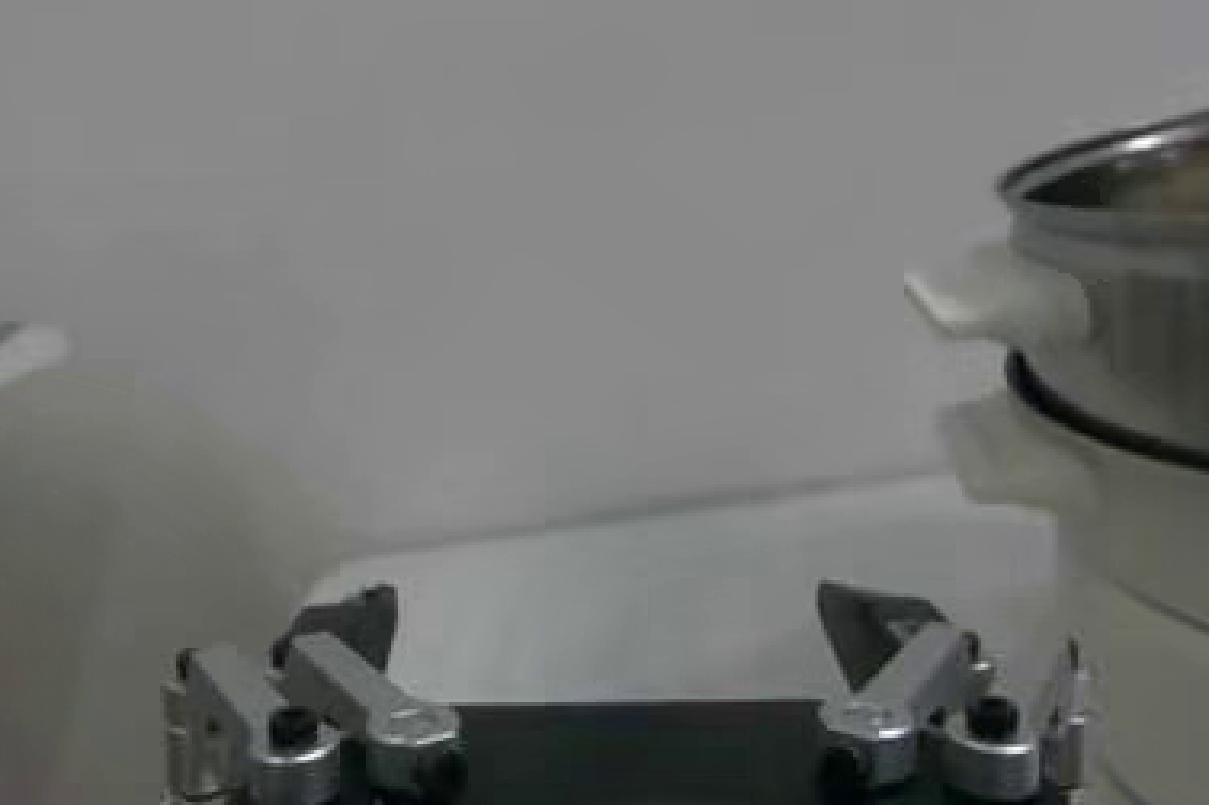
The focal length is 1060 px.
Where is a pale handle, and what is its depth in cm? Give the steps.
Position in the image: (1005, 299)
Edge pixels: (909, 295), (1085, 295)
Apparent size = 1085 - 909 = 176 px
True size ≈ 6.0 cm
Depth = focal length * true size / apparent size = 1060 * 6.0 / 176 = 36.1 cm
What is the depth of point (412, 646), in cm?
60.5
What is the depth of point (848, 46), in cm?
63.7
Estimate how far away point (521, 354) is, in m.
0.72
